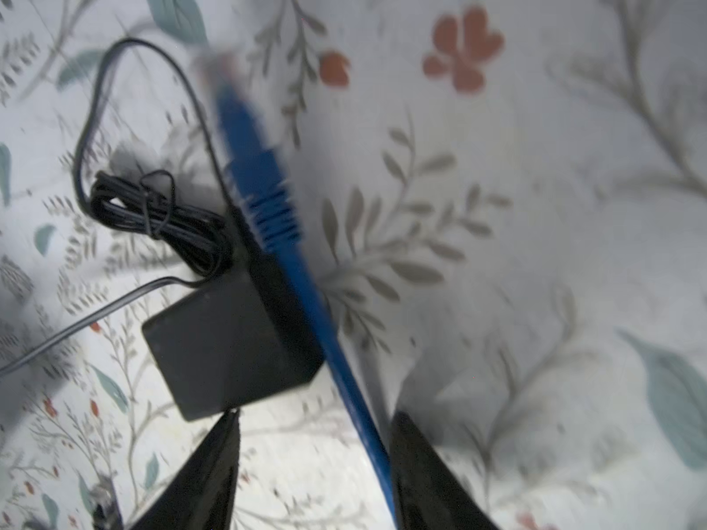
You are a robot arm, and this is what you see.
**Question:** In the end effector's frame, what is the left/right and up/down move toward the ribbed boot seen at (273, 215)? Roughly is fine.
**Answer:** Move 11mm left and 59mm up.

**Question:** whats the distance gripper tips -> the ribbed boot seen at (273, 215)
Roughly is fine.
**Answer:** I estimate 63mm.

